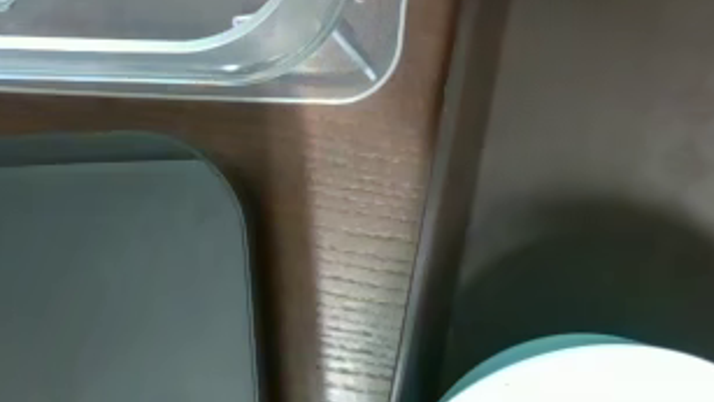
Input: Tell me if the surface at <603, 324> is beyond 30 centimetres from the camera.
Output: No
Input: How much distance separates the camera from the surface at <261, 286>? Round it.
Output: Depth: 23 centimetres.
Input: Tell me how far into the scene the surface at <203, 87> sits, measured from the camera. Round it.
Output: About 22 centimetres.
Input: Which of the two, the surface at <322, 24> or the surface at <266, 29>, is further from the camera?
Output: The surface at <322, 24> is more distant.
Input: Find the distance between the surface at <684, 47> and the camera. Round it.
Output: That's 20 centimetres.
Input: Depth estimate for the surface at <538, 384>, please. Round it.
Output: Looks like 20 centimetres.
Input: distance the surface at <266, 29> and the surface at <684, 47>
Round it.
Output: Approximately 12 centimetres.
